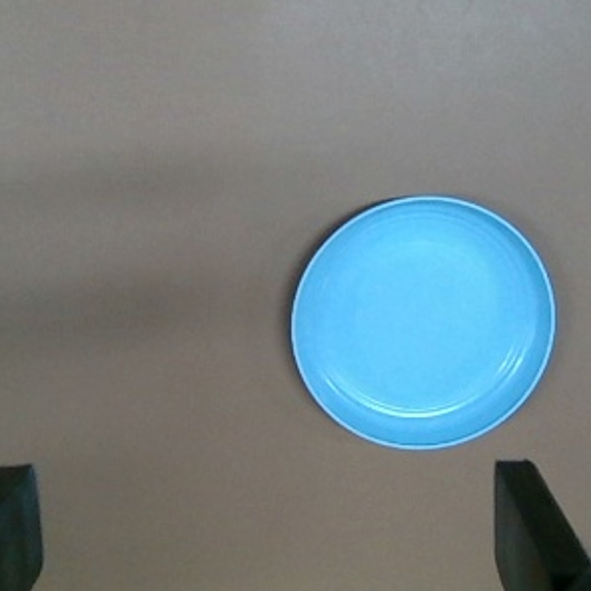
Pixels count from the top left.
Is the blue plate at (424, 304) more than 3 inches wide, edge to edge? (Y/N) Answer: Y
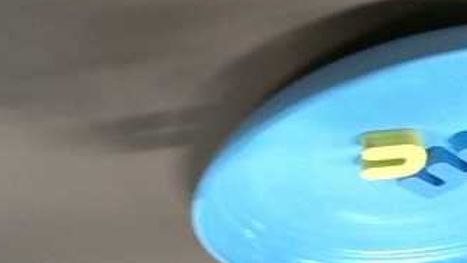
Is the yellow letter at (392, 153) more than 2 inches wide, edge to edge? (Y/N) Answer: N
